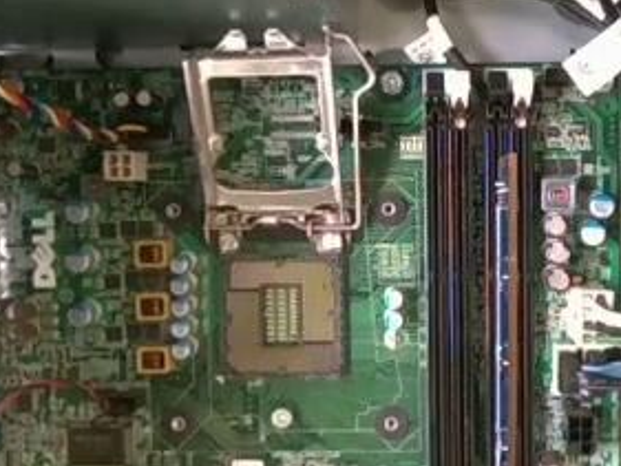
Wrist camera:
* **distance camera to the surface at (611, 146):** 28.9 centimeters
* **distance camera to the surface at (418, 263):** 30.2 centimeters
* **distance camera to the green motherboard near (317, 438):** 31.0 centimeters
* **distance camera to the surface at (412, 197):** 30.1 centimeters
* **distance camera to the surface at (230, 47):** 28.5 centimeters
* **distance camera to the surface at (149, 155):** 31.5 centimeters
